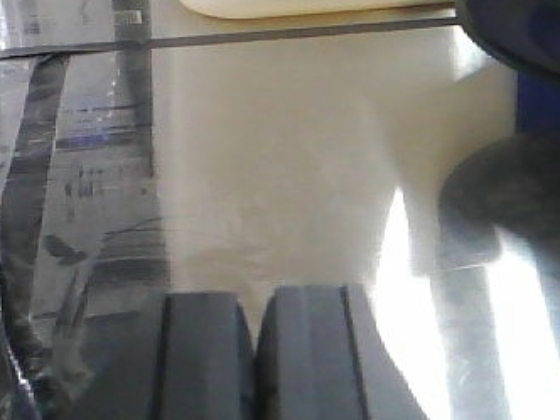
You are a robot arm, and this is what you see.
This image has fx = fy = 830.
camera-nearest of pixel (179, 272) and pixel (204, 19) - Pixel (179, 272).
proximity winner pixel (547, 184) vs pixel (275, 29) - Pixel (547, 184).
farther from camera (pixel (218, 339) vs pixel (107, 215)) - Pixel (107, 215).
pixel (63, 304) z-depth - 26 cm.
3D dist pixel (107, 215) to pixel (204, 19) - 23 cm.
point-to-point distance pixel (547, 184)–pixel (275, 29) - 21 cm.
